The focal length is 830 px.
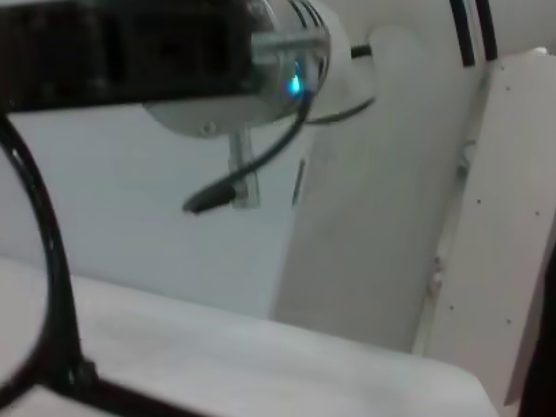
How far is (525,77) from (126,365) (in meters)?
1.389

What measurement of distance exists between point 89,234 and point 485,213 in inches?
48.08

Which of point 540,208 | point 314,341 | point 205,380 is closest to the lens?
point 205,380

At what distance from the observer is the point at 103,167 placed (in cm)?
76.1

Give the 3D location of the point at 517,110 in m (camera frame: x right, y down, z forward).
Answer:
(0.504, -0.209, 1.787)

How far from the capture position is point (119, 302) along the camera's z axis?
73.1 cm

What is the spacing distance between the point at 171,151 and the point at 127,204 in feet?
0.213

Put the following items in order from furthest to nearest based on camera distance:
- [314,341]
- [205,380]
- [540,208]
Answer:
[540,208] > [314,341] > [205,380]

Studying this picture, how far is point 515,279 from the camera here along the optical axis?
1843mm

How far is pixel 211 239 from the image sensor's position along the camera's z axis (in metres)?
0.772

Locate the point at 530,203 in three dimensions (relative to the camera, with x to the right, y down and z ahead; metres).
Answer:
(0.538, -0.012, 1.812)

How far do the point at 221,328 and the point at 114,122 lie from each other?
0.693ft

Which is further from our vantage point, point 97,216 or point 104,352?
point 97,216

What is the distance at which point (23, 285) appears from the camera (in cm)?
72.1

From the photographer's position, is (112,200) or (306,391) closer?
(306,391)

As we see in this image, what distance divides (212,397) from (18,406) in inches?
5.39

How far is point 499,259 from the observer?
1.837m

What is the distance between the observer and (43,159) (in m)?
0.761

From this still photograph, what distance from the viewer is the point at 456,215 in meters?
1.843

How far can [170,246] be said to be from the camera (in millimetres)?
773

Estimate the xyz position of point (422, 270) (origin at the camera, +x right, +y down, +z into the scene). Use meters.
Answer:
(0.314, 0.134, 1.831)

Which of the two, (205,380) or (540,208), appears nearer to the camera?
(205,380)

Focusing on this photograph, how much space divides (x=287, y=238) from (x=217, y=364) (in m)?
0.175
